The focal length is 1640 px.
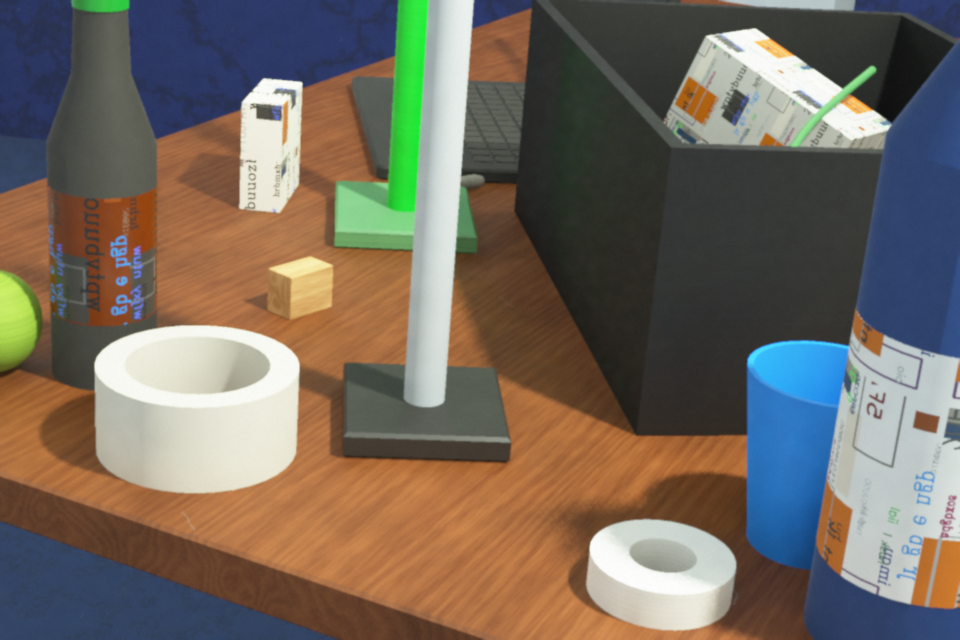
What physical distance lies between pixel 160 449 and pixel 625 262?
0.298 m

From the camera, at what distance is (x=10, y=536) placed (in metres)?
2.622

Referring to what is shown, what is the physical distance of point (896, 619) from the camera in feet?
2.334

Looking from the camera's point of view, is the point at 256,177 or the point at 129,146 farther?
the point at 256,177

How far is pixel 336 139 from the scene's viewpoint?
145.0 centimetres

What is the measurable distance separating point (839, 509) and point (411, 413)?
270mm

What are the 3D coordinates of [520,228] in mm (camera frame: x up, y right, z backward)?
(70, 31, -1261)

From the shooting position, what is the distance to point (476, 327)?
106.8cm

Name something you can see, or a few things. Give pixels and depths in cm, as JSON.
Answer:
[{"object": "block", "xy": [300, 288], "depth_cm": 105.3}, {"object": "bottle", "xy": [100, 199], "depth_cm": 89.4}]

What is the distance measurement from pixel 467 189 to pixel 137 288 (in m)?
0.458

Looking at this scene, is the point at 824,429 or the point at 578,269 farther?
the point at 578,269

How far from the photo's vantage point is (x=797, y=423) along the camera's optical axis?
0.773 m

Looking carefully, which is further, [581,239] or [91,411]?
[581,239]

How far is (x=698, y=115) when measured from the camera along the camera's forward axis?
3.826 ft

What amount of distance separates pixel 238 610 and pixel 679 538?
177.6cm

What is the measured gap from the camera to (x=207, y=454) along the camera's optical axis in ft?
2.713

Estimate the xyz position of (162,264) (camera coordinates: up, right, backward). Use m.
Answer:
(0.038, -0.219, -1.132)

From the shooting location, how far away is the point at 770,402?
0.780m
